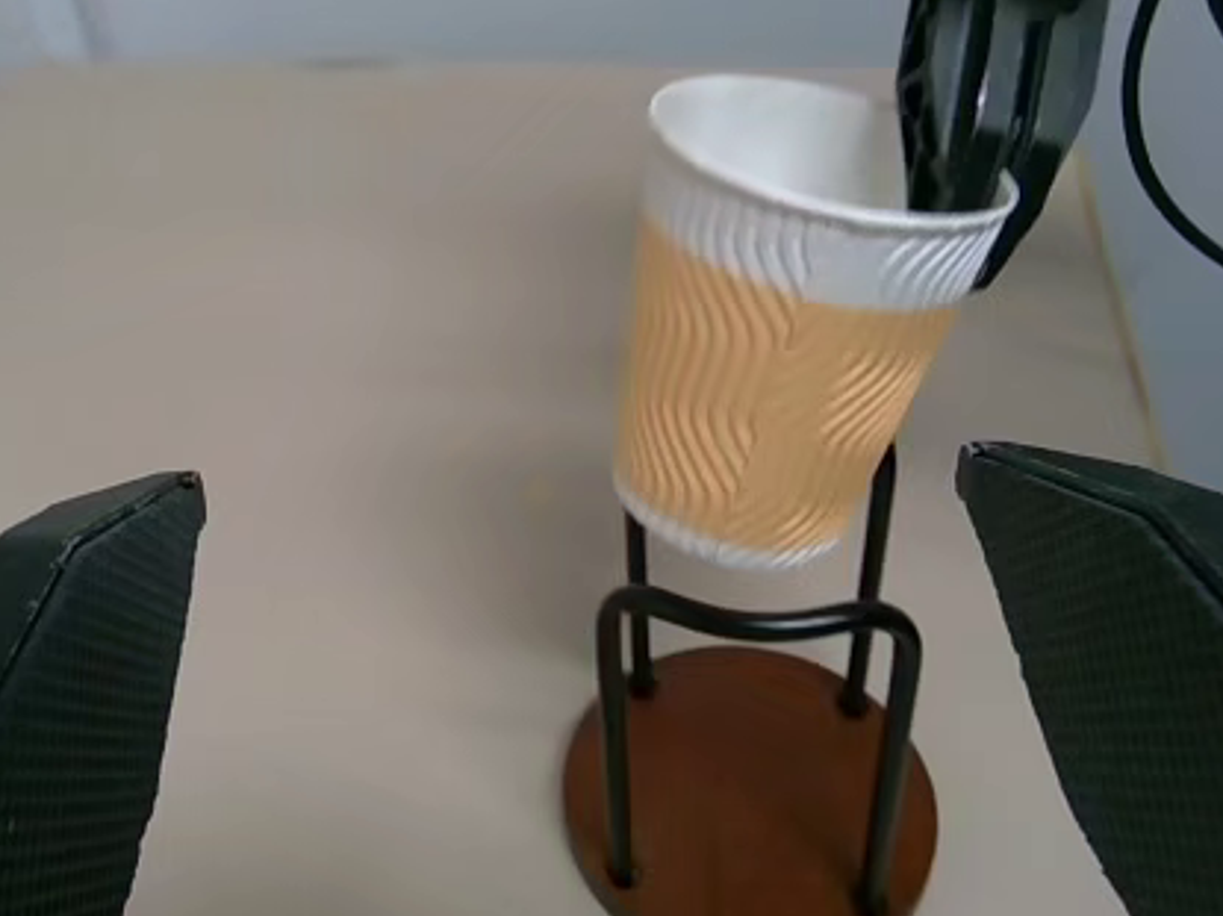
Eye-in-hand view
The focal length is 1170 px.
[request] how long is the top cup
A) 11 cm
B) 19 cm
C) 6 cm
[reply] A) 11 cm
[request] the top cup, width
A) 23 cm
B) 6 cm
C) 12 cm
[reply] B) 6 cm
